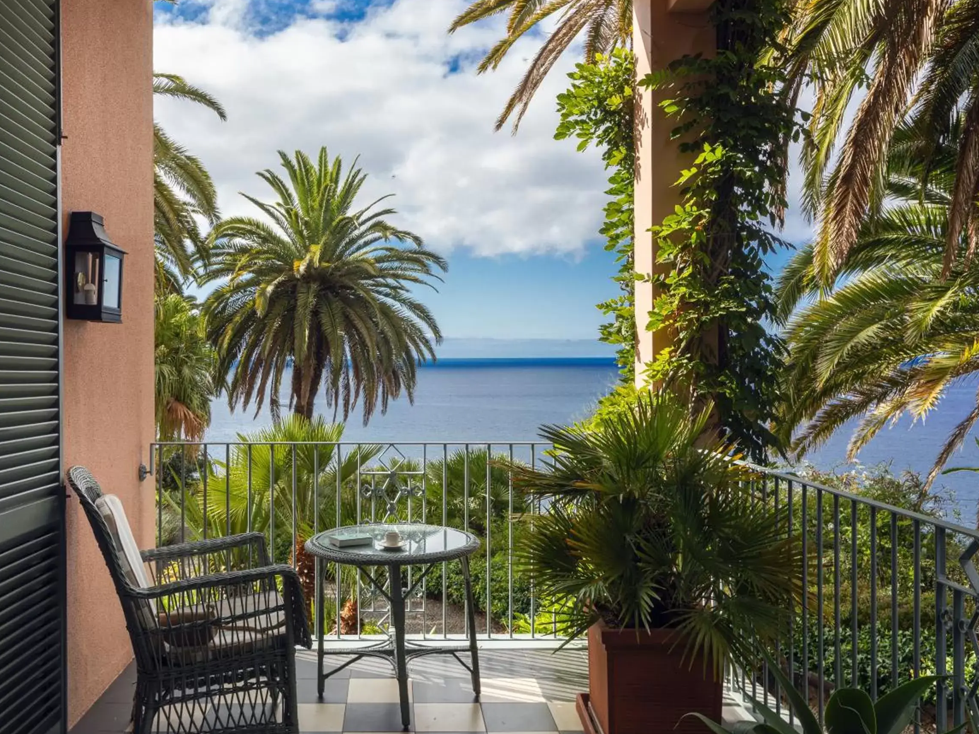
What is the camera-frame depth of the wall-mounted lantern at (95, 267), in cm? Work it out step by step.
Opposite edges: (97, 213), (90, 321)
Actual size across the line of sight ~ 38.2 cm
Size in pixels = sqrt((97 - 90)**2 + (321 - 213)**2) = 108 px
Focal length ~ 870 px
Distance = focal length * actual size / size in pixels = 870 * 38.2 / 108 = 307.7 cm
